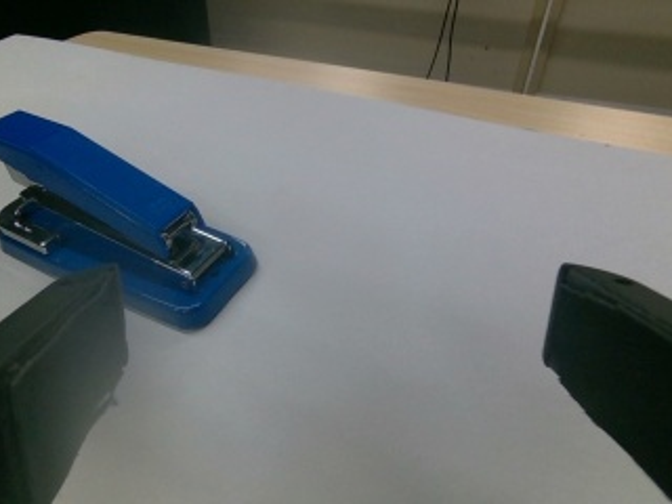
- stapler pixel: (x=112, y=215)
